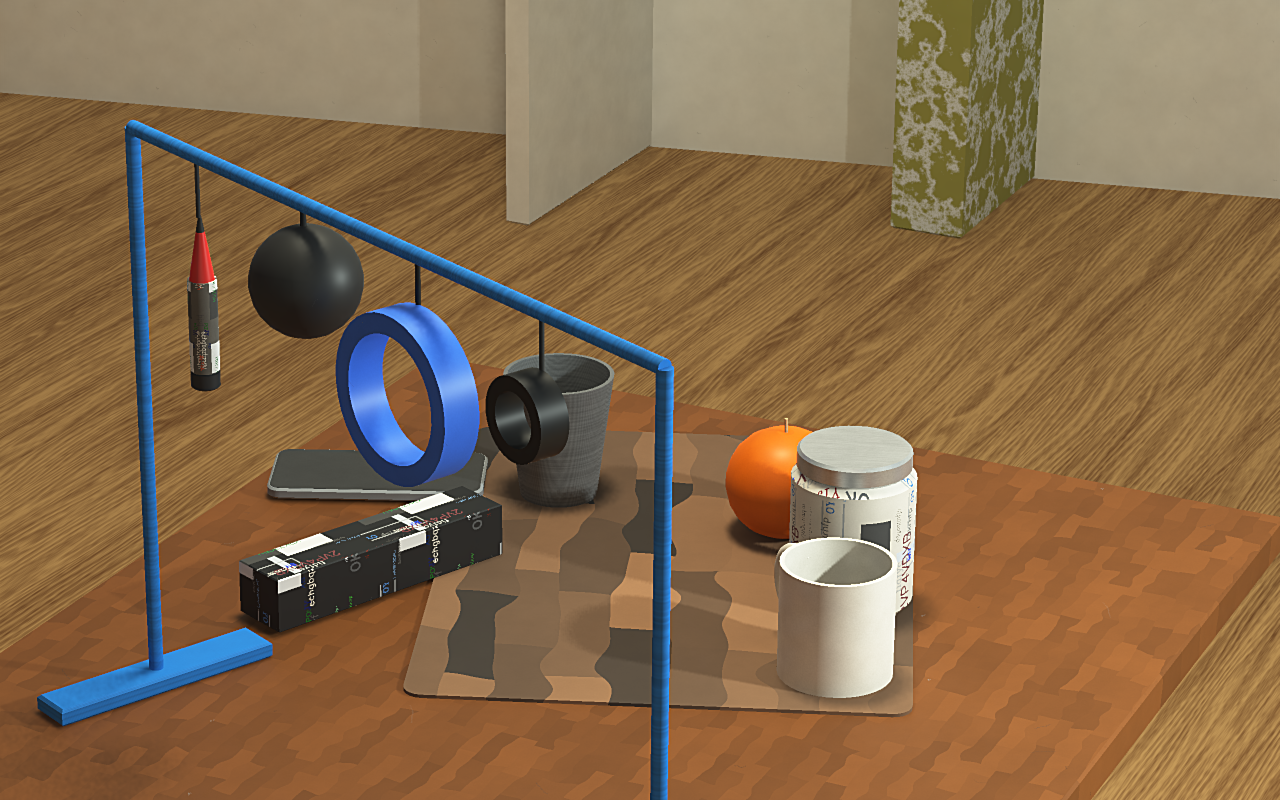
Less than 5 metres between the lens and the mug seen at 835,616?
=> yes
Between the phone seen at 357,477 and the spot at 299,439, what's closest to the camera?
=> the phone seen at 357,477
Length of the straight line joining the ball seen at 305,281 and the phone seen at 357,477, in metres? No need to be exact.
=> about 0.6 metres
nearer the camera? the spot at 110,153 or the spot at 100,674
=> the spot at 100,674
